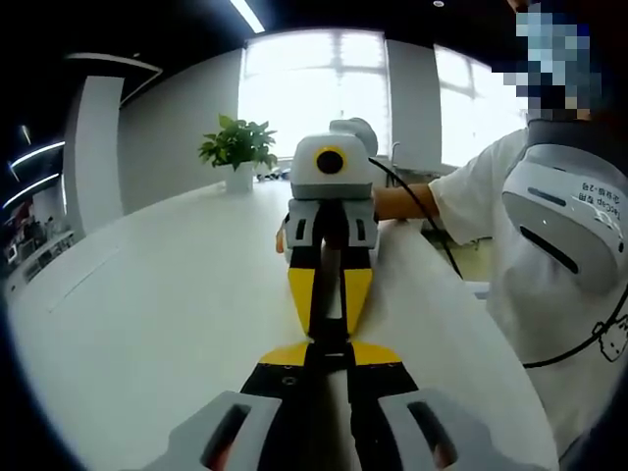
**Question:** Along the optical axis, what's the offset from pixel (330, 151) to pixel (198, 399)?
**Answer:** -0.098 m

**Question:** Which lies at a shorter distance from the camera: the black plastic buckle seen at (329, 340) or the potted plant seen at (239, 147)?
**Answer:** the black plastic buckle

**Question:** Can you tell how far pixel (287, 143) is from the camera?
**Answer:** 2.118 m

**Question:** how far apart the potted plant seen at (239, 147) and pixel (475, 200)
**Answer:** 0.856 m

